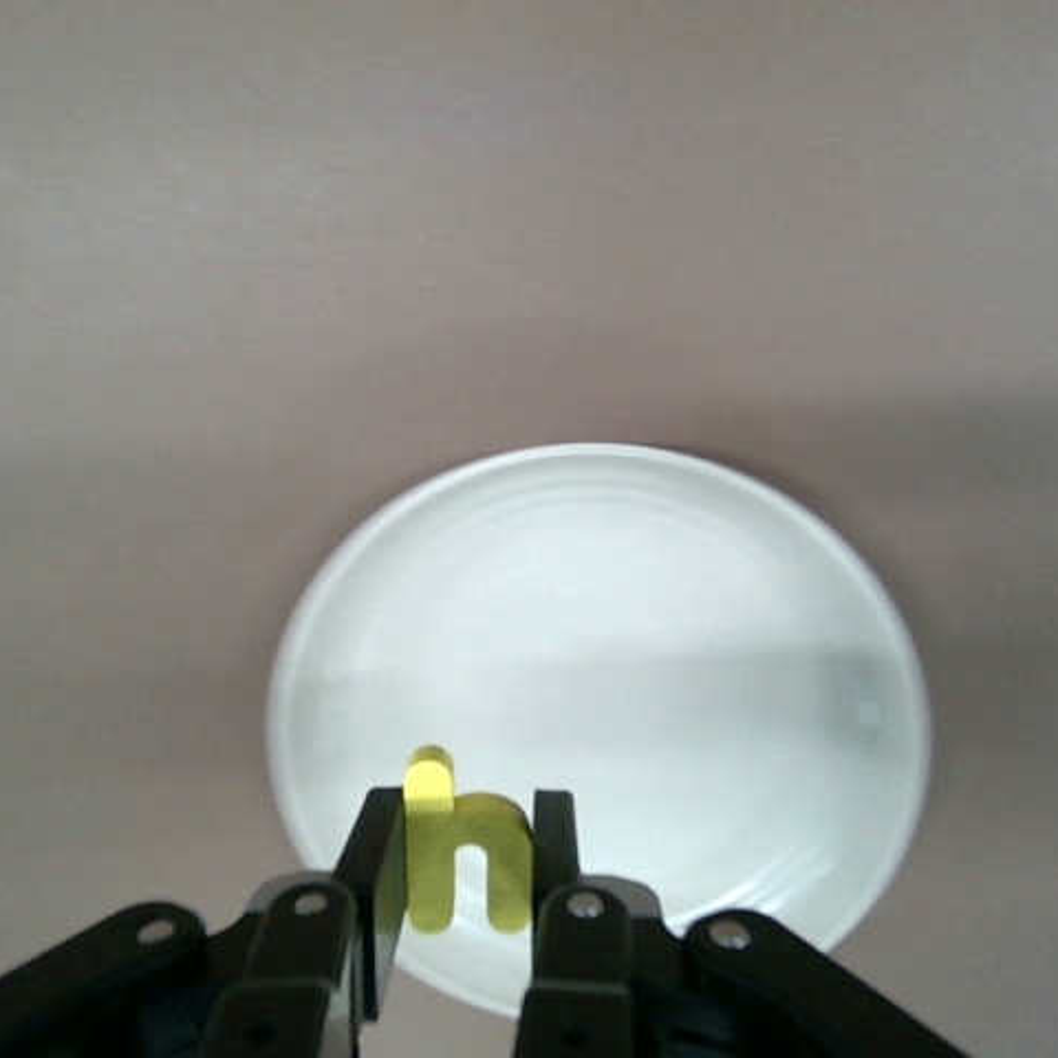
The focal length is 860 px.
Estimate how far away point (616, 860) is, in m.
0.294
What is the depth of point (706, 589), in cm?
26.5
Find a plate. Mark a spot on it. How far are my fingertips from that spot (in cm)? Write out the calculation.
Where the fingertips would meet: at (473, 843), depth ≈ 16.4 cm
Plate: at (624, 627), depth ≈ 27.2 cm
Ahead = object depth - fingertip depth = 27.2 - 16.4 = 10.8 cm
Right of the fingertips ≈ 4.1 cm
Down from the fingertips ≈ -3.0 cm
Straight-line distance = √(ahead² + right² + down²) = √(10.8² + 4.1² + (-3.0)²) = 11.9 cm
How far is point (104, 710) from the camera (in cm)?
30.0
